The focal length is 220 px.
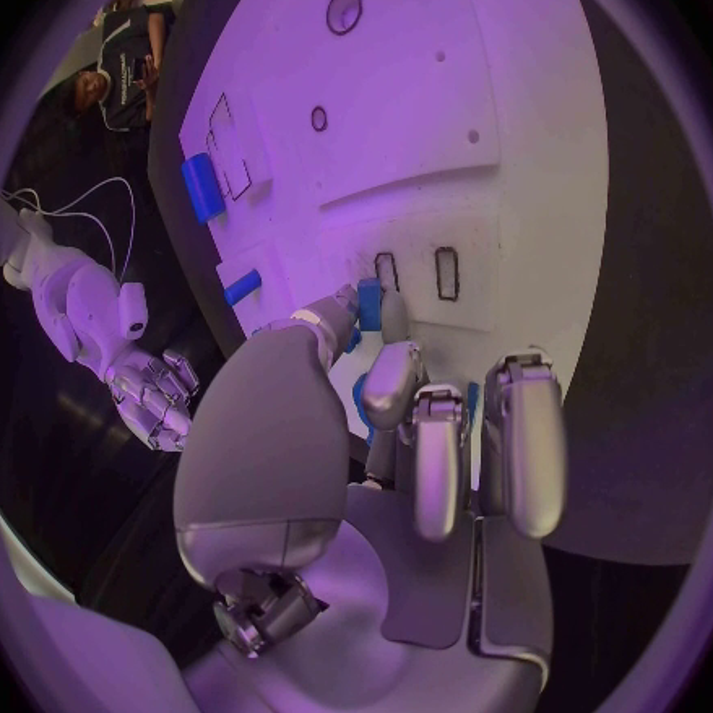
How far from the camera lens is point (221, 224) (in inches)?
9.08

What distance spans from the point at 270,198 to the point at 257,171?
26 mm

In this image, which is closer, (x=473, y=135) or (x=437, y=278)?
(x=473, y=135)

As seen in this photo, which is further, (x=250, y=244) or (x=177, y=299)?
(x=177, y=299)

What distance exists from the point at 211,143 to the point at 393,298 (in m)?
0.218

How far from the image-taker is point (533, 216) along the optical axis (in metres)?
0.074

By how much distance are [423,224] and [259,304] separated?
204 mm

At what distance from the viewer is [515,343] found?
109mm

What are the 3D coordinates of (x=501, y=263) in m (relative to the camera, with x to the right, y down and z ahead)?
(0.073, -0.038, 0.094)

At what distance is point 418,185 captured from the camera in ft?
0.330

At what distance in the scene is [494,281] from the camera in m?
0.098

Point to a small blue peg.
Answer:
(372, 306)

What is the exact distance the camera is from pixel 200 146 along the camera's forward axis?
0.175 meters

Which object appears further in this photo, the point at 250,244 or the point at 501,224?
the point at 250,244

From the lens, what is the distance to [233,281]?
256 mm

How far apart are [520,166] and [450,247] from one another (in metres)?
0.048

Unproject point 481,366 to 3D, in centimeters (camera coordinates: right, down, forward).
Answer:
(8.1, 0.5, 13.1)

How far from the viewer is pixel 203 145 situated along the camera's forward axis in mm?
170
